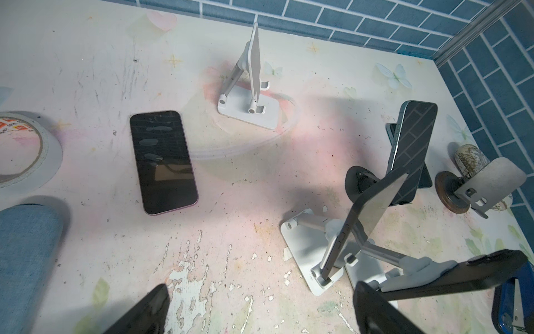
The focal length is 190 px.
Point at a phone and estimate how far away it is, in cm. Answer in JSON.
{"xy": [167, 184], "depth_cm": 26.8}
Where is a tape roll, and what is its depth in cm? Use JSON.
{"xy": [45, 164], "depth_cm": 22.6}
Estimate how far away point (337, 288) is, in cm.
29.5
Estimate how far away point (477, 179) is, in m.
0.361
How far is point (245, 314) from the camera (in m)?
0.252
